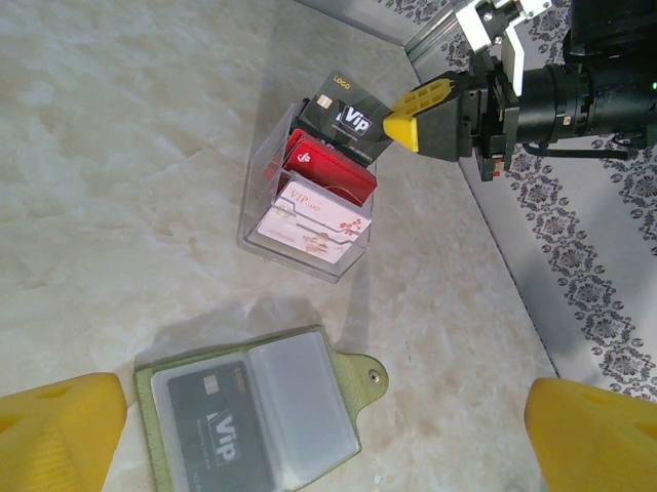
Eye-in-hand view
Q1. If this photo were cut into a left photo and a right photo, which one, left or right, would the dark VIP credit card @ column 218, row 424 mostly fit into?
A1. left

Q2. Dragging the dark VIP credit card @ column 218, row 424 to the right in the image: away from the centre or toward the centre?
A2. toward the centre

